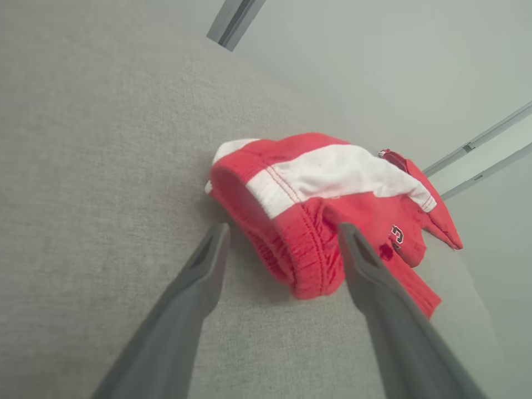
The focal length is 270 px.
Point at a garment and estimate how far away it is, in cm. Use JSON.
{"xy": [333, 172], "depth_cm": 14.8}
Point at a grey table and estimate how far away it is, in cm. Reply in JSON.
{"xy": [44, 166], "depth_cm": 12.0}
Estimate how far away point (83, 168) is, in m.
0.132
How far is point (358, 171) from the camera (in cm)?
15.9
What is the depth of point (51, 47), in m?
0.155
